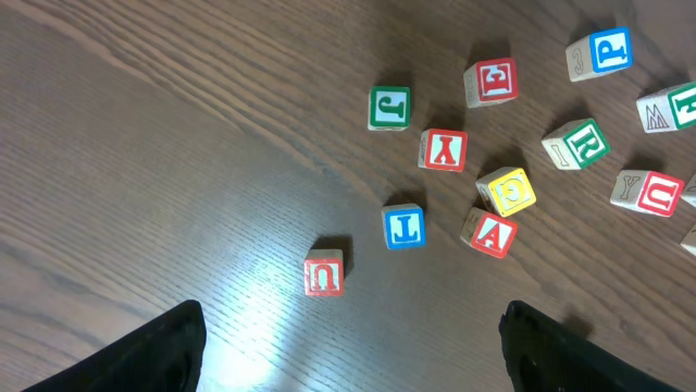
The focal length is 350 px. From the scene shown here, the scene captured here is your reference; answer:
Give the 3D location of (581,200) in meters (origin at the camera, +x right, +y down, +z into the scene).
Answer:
(0.200, 0.004, 0.304)

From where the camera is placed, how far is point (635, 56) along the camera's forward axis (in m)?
0.291

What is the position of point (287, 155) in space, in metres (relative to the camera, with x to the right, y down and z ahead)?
(-0.054, -0.035, 0.301)

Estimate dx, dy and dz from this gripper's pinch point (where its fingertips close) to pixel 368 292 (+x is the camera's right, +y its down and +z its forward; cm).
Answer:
(1.6, 5.1, 21.8)

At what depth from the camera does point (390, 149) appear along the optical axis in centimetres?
30.1

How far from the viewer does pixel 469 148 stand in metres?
0.300

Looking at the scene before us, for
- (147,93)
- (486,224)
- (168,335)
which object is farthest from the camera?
(147,93)

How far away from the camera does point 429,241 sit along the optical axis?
309 mm

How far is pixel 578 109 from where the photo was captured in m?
0.296

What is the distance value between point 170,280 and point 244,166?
12.3 cm

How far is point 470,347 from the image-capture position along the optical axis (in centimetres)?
31.9

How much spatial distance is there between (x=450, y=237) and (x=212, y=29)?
267 millimetres

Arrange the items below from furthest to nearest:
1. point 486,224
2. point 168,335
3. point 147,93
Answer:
point 147,93
point 486,224
point 168,335

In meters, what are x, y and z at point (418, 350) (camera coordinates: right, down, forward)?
(0.061, 0.139, 0.319)

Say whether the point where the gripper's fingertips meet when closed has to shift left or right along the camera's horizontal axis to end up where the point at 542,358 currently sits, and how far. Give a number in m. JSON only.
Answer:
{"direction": "right", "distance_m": 0.043}

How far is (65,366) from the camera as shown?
1.056 ft

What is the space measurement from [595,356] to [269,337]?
297 millimetres

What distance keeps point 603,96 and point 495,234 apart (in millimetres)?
152

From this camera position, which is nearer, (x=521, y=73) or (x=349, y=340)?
(x=521, y=73)

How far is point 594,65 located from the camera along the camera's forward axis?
26.3 cm

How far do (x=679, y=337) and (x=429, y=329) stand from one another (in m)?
0.226

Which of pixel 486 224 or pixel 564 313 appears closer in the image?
pixel 486 224

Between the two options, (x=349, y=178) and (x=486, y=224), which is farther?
(x=349, y=178)

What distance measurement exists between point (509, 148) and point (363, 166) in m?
0.125

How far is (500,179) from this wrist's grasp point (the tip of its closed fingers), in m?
0.217

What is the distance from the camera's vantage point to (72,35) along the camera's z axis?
0.292m

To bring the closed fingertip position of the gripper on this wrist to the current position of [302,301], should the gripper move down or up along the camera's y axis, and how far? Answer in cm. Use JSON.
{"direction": "down", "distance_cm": 5.9}
